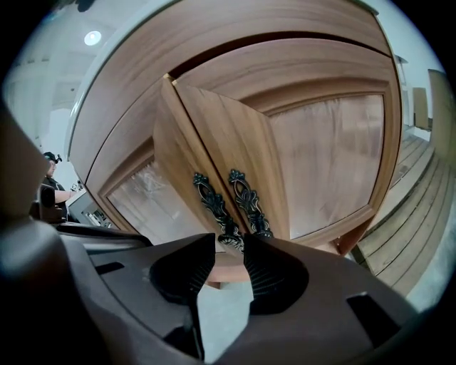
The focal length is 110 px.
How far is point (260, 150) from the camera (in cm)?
7.5
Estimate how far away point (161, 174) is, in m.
0.100
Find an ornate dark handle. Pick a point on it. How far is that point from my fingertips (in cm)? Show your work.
Where the fingertips would meet: pixel (220, 232), depth ≈ 10.7 cm
Ornate dark handle: pixel (247, 198), depth ≈ 9.6 cm
Forward = object depth − fingertip depth = 9.6 − 10.7 = -1.1 cm
Right of the fingertips ≈ 2.6 cm
Down from the fingertips ≈ -3.8 cm
Total distance = √(forward² + right² + down²) = √((-1.1)² + 2.6² + (-3.8)²) = 4.7 cm
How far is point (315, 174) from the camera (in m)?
0.085
